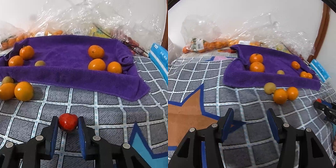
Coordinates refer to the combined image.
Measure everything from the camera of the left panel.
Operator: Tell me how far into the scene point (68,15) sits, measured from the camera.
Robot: 33.9 cm
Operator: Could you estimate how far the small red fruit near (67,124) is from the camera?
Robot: 10.1 cm
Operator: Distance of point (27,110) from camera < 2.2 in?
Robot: no
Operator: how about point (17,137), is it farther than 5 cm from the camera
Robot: yes
